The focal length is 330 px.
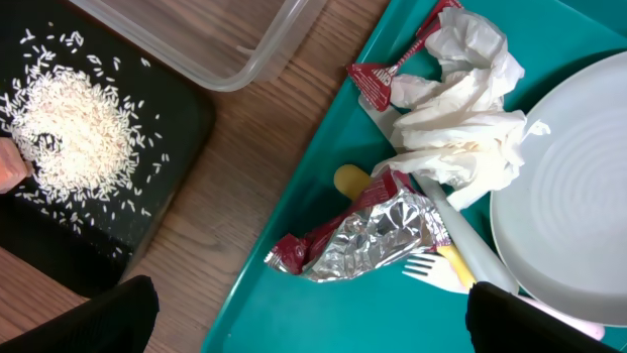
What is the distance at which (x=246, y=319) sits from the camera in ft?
0.930

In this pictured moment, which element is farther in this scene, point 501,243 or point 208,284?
point 208,284

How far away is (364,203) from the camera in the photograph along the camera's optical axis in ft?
0.601

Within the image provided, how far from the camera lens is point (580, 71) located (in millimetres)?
198

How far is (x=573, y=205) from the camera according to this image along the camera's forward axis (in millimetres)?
230

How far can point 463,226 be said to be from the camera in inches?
8.86

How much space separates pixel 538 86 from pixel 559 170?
61 mm

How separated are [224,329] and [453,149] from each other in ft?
0.772

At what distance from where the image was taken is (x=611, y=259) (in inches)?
9.25

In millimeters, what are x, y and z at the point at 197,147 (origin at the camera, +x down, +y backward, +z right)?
(-22, -256, -90)

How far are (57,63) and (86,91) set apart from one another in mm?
31

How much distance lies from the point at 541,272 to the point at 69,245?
38.3 centimetres

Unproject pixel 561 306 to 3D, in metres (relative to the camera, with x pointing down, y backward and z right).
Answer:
(0.093, -0.232, 0.178)

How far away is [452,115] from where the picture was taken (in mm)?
190

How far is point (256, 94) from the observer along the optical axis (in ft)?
0.806

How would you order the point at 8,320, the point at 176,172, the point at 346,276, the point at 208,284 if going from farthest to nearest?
the point at 8,320 → the point at 208,284 → the point at 176,172 → the point at 346,276

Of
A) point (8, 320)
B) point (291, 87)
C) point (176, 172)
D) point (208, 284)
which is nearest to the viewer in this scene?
point (291, 87)

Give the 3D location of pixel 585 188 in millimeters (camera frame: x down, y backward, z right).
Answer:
(8, -227, 190)

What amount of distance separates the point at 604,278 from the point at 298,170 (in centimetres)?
23.8

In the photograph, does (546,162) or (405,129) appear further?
(546,162)

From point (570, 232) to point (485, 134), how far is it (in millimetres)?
124

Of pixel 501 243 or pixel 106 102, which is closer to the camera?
pixel 501 243

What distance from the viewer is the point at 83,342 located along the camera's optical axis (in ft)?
0.217
